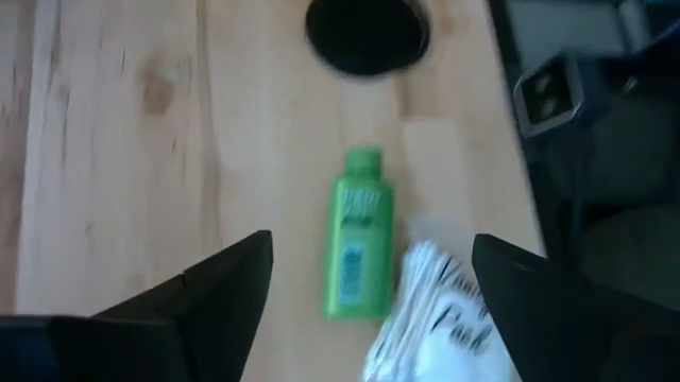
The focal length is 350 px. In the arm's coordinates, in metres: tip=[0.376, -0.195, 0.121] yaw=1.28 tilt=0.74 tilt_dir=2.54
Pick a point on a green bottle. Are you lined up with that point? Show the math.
Green bottle: pixel (359, 252)
Where the gripper would land if lowered straight down: (313, 284)
Gap right in the image ≈ 0.020 m
Gap up in the image ≈ 0.016 m
Image right, in the arm's axes = (cos(yaw), sin(yaw)) = (cos(1.28), sin(1.28)) = (0.287, 0.958)
Image up, in the arm's axes = (-sin(yaw), cos(yaw)) = (-0.958, 0.287)
Move = gap right * image right + gap up * image up = 0.020 * (0.287, 0.958) + 0.016 * (-0.958, 0.287) = (-0.010, 0.024) m
New position = tip + move = (0.376, -0.195) + (-0.010, 0.024) = (0.366, -0.171) m
Length of the move = sqrt((-0.010)^2 + 0.024^2) = 0.026 m
Lined up (within 0.02 m)? 0.026 >= 0.02, so no
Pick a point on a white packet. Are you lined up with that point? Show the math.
White packet: pixel (441, 317)
Where the gripper would land if lowered straight down: (313, 284)
Gap right in the image ≈ 0.068 m
Gap up in the image ≈ -0.019 m
Image right, in the arm's axes = (cos(yaw), sin(yaw)) = (cos(1.28), sin(1.28)) = (0.287, 0.958)
Image up, in the arm's axes = (-sin(yaw), cos(yaw)) = (-0.958, 0.287)
Move = gap right * image right + gap up * image up = 0.068 * (0.287, 0.958) + (-0.019) * (-0.958, 0.287) = (0.038, 0.060) m
New position = tip + move = (0.376, -0.195) + (0.038, 0.060) = (0.414, -0.135) m
Length of the move = sqrt(0.038^2 + 0.060^2) = 0.071 m
Lined up (within 0.02 m)? 0.071 >= 0.02, so no
